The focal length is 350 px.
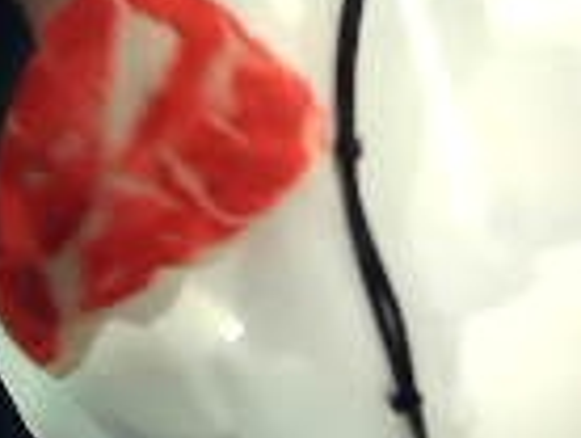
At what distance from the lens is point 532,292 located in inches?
5.32

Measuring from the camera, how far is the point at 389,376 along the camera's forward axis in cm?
14.2

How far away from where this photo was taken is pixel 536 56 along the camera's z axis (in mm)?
109

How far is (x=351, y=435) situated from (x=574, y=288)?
0.137 m

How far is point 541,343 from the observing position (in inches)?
5.55

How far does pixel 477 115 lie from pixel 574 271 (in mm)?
98

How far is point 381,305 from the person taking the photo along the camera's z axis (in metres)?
0.130

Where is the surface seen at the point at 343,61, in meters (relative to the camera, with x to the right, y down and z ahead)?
(0.016, -0.054, 0.110)

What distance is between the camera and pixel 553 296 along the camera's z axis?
0.135 metres

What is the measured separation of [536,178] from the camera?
0.401 feet

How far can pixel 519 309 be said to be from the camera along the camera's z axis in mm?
137

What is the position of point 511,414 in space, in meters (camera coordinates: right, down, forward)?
(0.109, 0.122, 0.153)

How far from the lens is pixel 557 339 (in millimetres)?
140

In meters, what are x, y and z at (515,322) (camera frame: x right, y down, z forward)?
(0.102, 0.056, 0.139)
